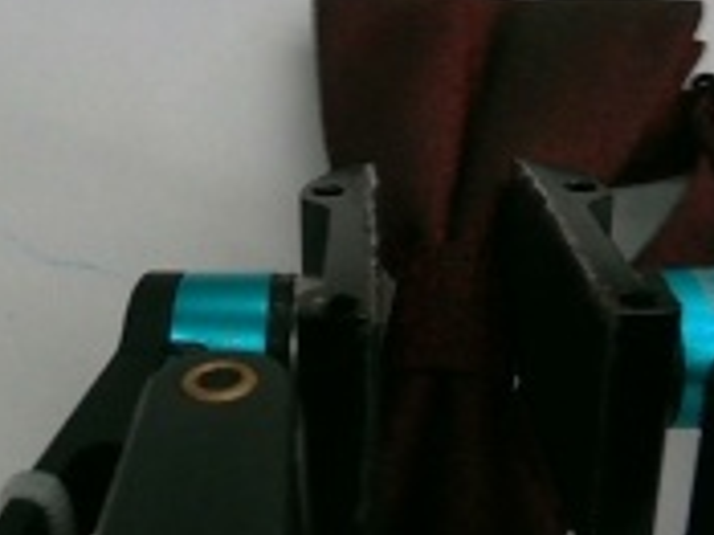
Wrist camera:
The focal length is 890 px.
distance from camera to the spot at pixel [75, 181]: 0.130 m
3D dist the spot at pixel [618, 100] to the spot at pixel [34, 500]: 0.086 m
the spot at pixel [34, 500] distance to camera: 0.064 m
